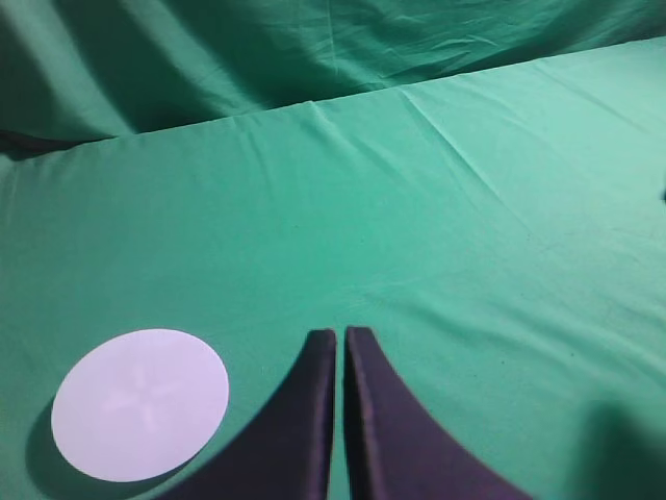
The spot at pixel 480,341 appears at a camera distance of 401 mm.
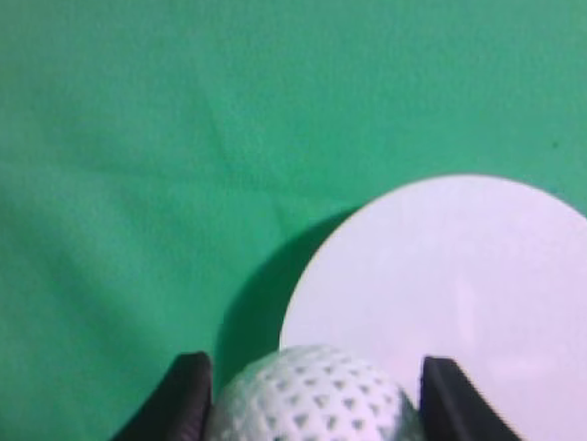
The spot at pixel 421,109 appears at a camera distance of 225 mm.
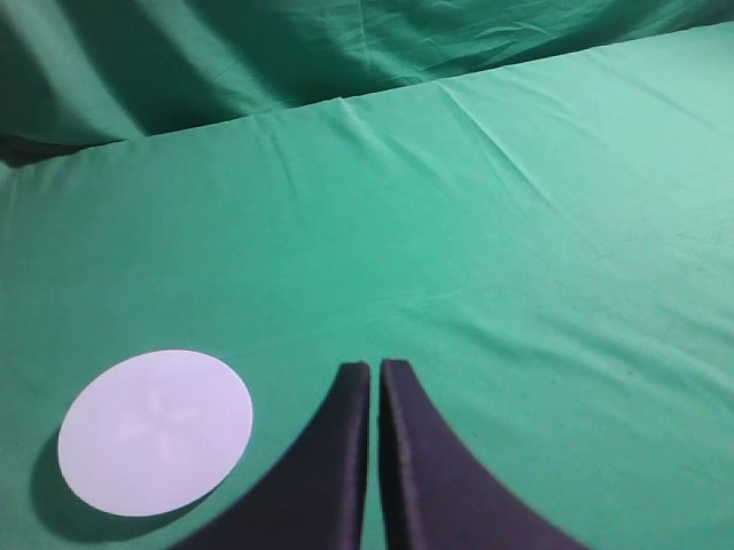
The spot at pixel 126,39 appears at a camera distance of 626 mm.
